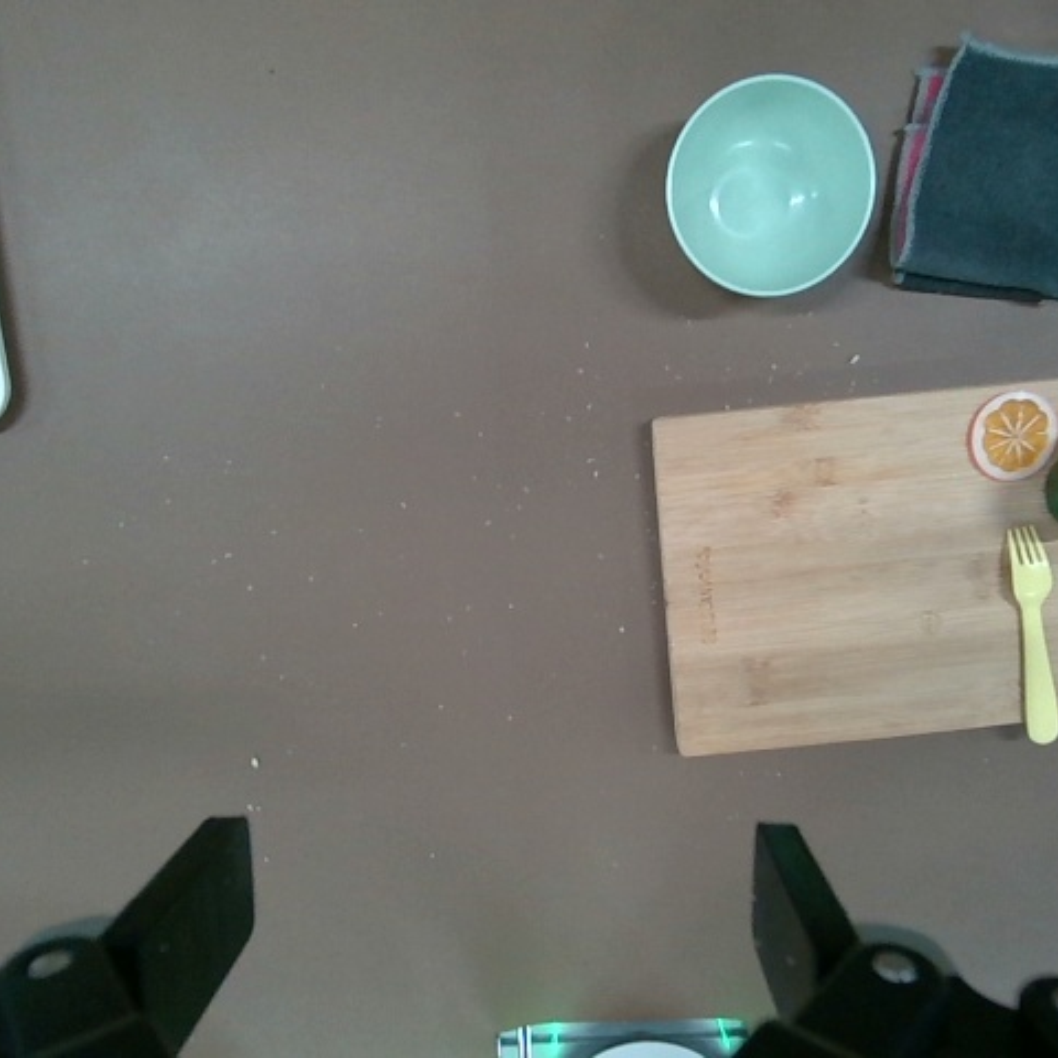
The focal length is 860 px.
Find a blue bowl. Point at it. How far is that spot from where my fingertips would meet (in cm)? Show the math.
Where the fingertips would meet: pixel (511, 843), depth ≈ 16.4 cm
Blue bowl: pixel (770, 181), depth ≈ 51.6 cm
Ahead = object depth - fingertip depth = 51.6 - 16.4 = 35.2 cm
Right of the fingertips ≈ 13.4 cm
Down from the fingertips ≈ -27.3 cm
Straight-line distance = √(ahead² + right² + down²) = √(35.2² + 13.4² + (-27.3)²) = 46.5 cm
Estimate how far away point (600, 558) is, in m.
0.586
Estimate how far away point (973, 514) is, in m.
0.563
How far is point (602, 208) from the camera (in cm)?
53.8
